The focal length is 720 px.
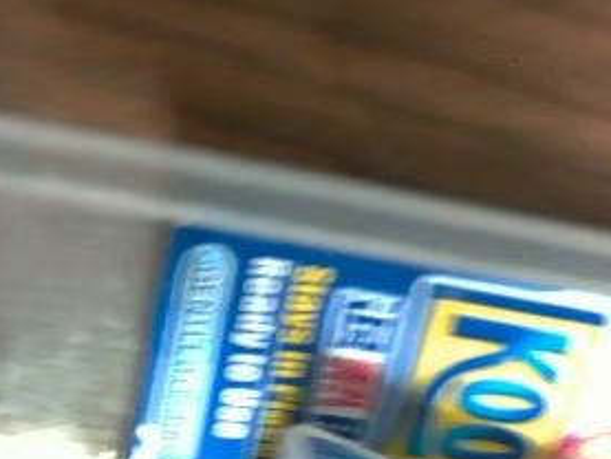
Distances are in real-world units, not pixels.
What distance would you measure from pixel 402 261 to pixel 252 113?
0.05 metres

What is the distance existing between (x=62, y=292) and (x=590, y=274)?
121mm

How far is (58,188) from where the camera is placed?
150mm

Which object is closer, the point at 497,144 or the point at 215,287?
the point at 215,287

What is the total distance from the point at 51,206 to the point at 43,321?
0.086 ft

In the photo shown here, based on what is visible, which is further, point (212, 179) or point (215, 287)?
point (212, 179)

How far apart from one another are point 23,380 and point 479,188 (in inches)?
4.48

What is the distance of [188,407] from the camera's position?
0.431ft

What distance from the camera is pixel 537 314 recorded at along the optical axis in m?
0.15

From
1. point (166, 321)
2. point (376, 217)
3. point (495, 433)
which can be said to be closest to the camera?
point (166, 321)

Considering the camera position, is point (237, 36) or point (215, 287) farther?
point (237, 36)

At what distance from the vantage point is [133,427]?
5.16 inches

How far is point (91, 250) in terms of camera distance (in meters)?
0.15

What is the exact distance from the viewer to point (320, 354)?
13.6 cm

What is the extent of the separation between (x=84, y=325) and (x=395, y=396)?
0.227 ft

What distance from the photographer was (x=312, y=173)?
16.4 cm

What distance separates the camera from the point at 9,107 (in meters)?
0.15

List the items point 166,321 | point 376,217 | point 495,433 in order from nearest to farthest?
point 166,321, point 495,433, point 376,217

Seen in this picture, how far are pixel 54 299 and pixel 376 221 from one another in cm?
7.5

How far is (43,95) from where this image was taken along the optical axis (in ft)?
0.48

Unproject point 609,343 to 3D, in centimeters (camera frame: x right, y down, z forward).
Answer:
(5.9, 2.3, 15.3)

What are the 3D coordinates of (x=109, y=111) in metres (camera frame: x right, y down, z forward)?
(-0.042, -0.025, 0.151)

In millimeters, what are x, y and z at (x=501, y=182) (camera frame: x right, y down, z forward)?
(44, -10, 176)
